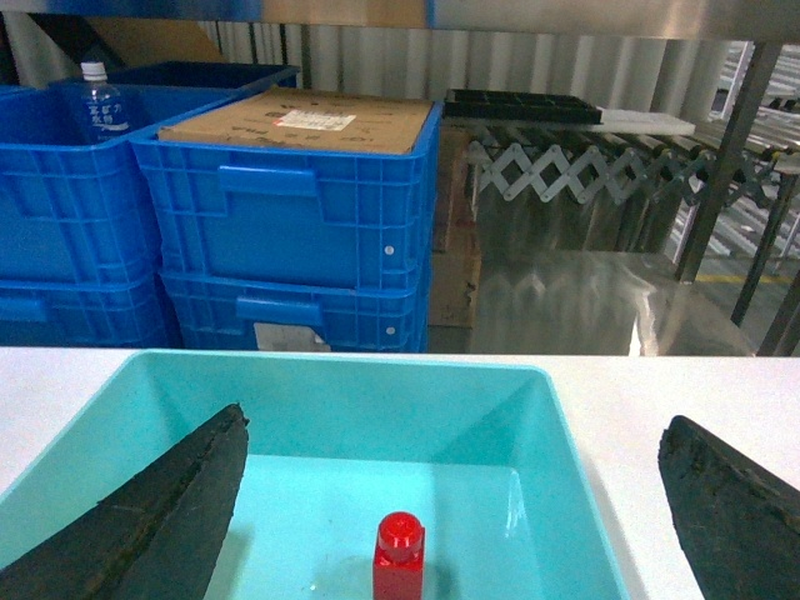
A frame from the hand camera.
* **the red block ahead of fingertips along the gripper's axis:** 4.1 inches
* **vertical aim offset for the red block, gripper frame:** 7.8 inches down
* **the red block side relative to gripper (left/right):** left
